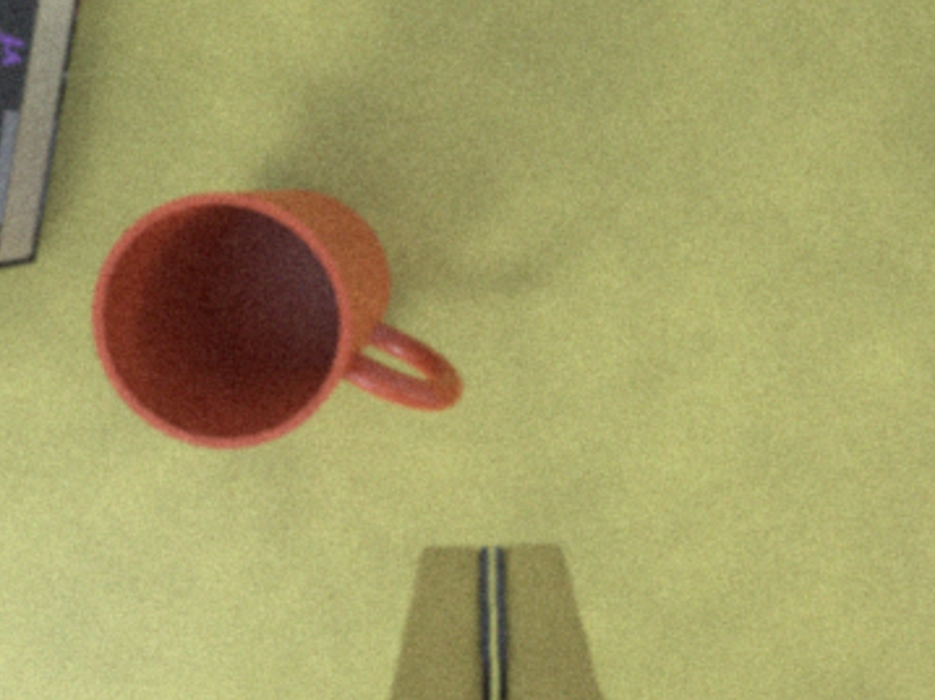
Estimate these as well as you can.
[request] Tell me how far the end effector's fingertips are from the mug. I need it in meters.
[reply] 0.251
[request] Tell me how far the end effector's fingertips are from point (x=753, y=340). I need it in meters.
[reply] 0.260
